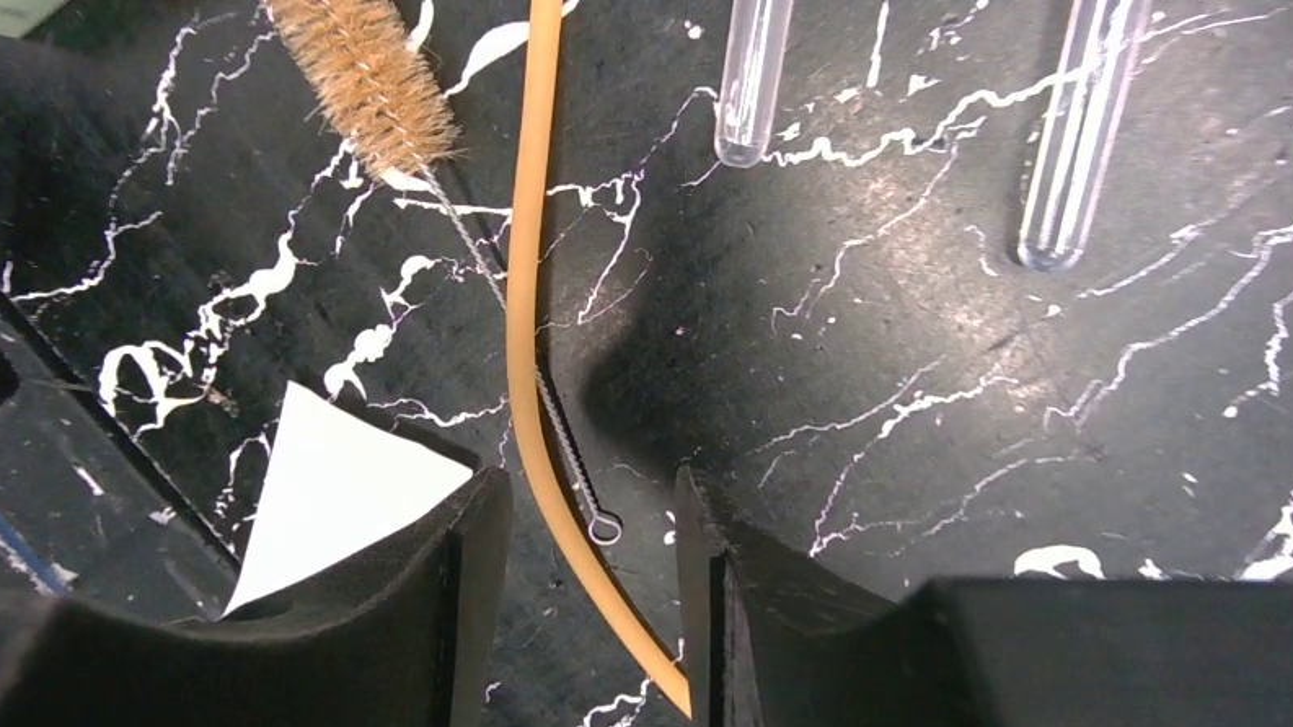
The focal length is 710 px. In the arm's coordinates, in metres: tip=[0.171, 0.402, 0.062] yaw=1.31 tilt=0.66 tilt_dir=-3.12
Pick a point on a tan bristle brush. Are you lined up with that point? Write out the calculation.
Tan bristle brush: at (382, 98)
Spot straight below the gripper: (629, 423)
Gap right in the picture: about -0.061 m
Gap up in the picture: about 0.083 m
Picture right, in the arm's axes = (cos(yaw), sin(yaw)) = (cos(1.31), sin(1.31)) = (0.258, 0.966)
Picture up, in the arm's axes = (-sin(yaw), cos(yaw)) = (-0.966, 0.258)
Move = gap right * picture right + gap up * picture up = -0.061 * (0.258, 0.966) + 0.083 * (-0.966, 0.258) = (-0.096, -0.038) m
New position = tip + move = (0.171, 0.402) + (-0.096, -0.038) = (0.075, 0.364) m
Distance to move = sqrt((-0.096)^2 + (-0.038)^2) = 0.103 m
Lined up (within 0.02 m)? 0.103 >= 0.02, so no
